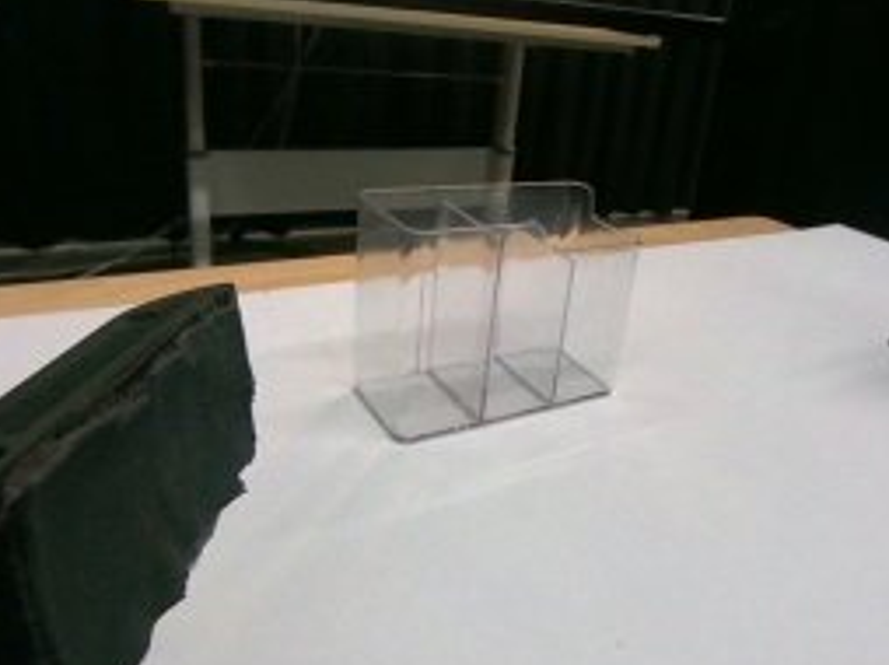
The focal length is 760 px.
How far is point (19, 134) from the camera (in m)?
1.849
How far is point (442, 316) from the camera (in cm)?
33.1
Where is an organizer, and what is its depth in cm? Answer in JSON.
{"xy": [488, 306], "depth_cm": 34.1}
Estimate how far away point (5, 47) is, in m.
1.768
